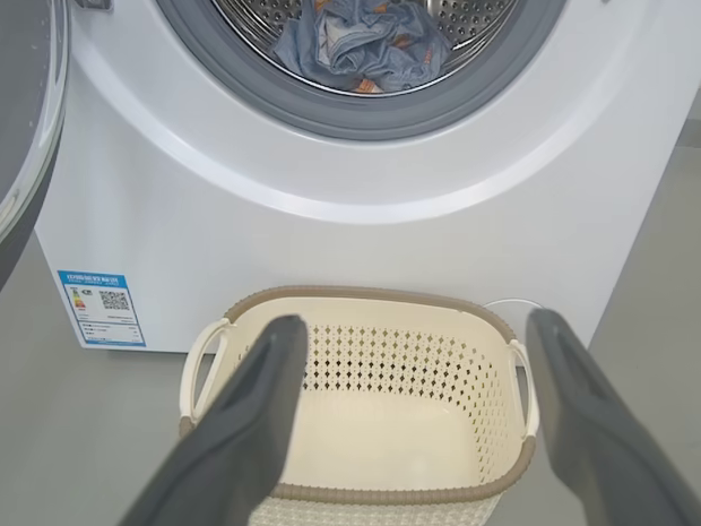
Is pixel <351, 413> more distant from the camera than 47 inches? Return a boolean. false
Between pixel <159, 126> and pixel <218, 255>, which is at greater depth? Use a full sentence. As for pixel <159, 126> and pixel <218, 255>, the farther away is pixel <218, 255>.
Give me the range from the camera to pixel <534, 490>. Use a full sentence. The distance from the camera to pixel <534, 490> is 20.7 inches.
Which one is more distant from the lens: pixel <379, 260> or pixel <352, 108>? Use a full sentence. Of the two, pixel <379, 260> and pixel <352, 108>, the farther is pixel <379, 260>.
